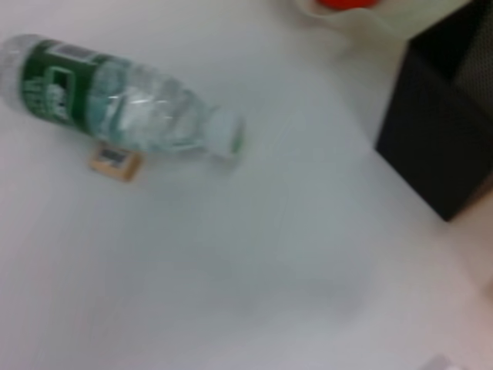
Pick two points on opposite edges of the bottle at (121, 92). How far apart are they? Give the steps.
Physical span ~ 5.8 cm
Opposite edges: (106, 142), (131, 61)
Span in the image = sqrt((131 - 106)**2 + (142 - 61)**2) = 85 px
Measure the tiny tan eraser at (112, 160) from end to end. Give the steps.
Physical span ~ 3.2 cm
Opposite edges: (94, 155), (137, 169)
Span in the image = sqrt((137 - 94)**2 + (169 - 155)**2) = 45 px
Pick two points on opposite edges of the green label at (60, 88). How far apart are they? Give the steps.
Physical span ~ 5.4 cm
Opposite edges: (51, 121), (72, 46)
Span in the image = sqrt((72 - 51)**2 + (121 - 46)**2) = 78 px
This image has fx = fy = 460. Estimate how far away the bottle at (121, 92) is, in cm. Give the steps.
Depth = focal length * physical span / span in the image = 460 * 5.8 / 85 = 31.4 cm
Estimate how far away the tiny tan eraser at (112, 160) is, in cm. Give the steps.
Depth = focal length * physical span / span in the image = 460 * 3.2 / 45 = 32.7 cm
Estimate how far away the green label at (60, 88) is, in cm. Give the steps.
Depth = focal length * physical span / span in the image = 460 * 5.4 / 78 = 31.8 cm
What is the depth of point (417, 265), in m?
0.299
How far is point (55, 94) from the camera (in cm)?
31.5
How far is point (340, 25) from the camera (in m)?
0.368
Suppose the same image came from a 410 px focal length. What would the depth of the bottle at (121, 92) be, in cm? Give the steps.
Depth = focal length * physical span / span in the image = 410 * 5.8 / 85 = 28.0 cm
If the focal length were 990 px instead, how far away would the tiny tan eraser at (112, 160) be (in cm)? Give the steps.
Depth = focal length * physical span / span in the image = 990 * 3.2 / 45 = 70.4 cm
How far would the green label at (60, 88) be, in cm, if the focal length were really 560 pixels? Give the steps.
Depth = focal length * physical span / span in the image = 560 * 5.4 / 78 = 38.8 cm
